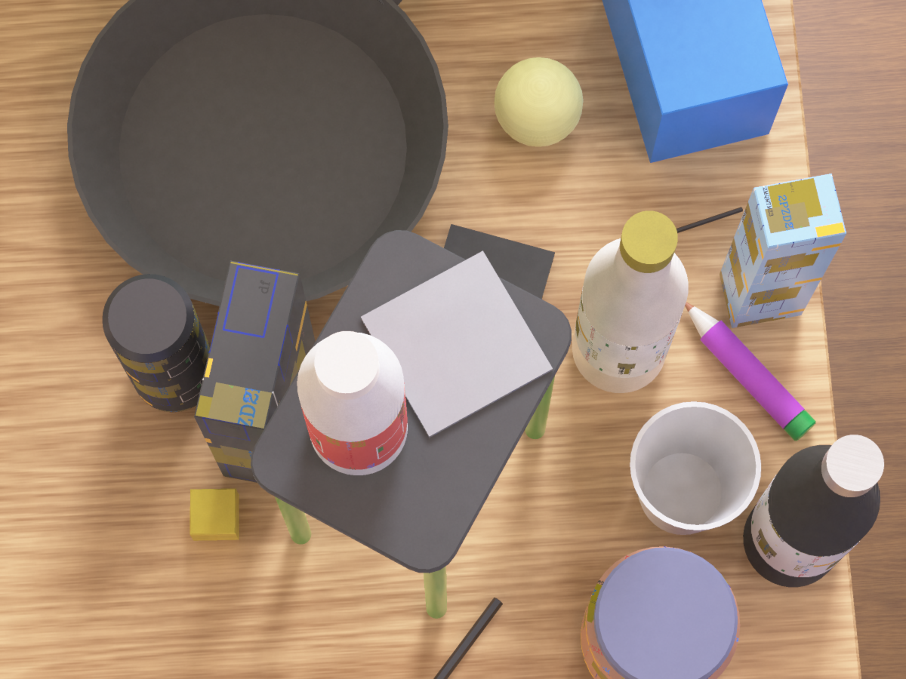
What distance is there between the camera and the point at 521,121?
142.7 cm

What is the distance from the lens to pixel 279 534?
4.611 ft

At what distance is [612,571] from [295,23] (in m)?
0.434

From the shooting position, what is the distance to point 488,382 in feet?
3.919

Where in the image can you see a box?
(251, 361)

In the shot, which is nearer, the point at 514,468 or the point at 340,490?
the point at 340,490

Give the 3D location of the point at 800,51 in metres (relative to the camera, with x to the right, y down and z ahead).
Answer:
(0.361, -0.299, 2.354)

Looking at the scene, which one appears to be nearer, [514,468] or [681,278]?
[681,278]

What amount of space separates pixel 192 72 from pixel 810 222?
0.437 meters

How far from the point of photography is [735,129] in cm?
144.5

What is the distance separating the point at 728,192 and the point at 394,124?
8.69 inches

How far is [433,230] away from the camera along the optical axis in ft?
4.778

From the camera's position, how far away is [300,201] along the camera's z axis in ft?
4.781

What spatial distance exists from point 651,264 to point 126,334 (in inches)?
12.15

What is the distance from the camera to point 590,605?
1318 mm

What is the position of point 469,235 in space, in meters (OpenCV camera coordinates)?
(0.011, -0.067, 1.449)

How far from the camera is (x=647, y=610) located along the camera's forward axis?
1.298m

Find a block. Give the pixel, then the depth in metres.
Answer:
(214, 514), 1.386 metres

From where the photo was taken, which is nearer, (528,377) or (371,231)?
(528,377)
